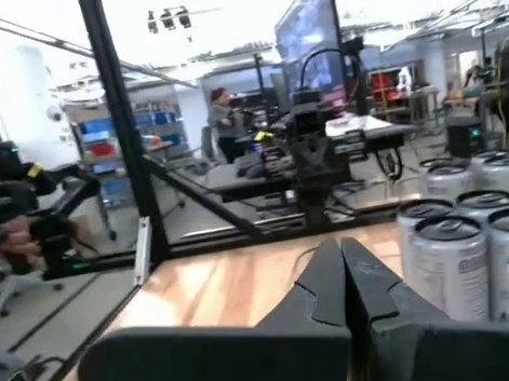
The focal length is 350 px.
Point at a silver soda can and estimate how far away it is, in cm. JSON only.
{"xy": [449, 178], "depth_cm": 47.0}
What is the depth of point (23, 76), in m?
3.877
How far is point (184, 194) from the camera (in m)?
0.796
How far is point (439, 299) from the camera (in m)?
0.283
